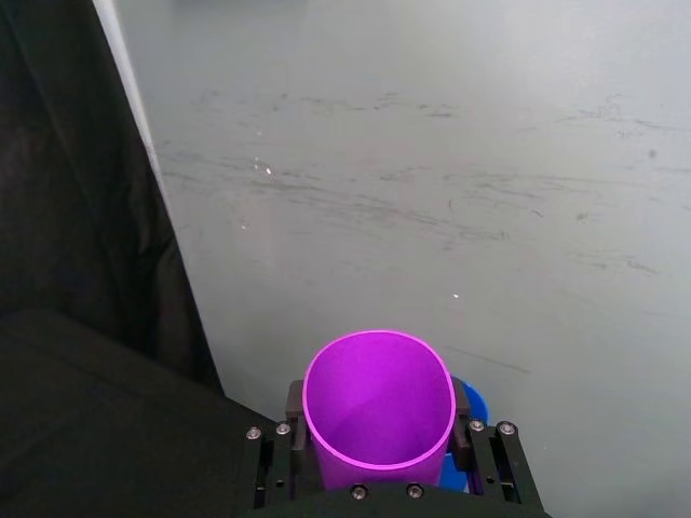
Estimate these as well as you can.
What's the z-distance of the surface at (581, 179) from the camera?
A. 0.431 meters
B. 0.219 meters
A
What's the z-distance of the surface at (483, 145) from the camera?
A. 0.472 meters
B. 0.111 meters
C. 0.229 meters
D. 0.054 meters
A
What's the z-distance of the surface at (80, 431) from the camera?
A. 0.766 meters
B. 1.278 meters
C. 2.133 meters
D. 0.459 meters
D
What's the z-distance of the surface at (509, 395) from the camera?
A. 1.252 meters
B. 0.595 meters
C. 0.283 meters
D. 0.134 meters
B
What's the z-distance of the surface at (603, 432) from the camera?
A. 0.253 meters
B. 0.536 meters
B
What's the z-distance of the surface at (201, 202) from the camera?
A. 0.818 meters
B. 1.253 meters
A
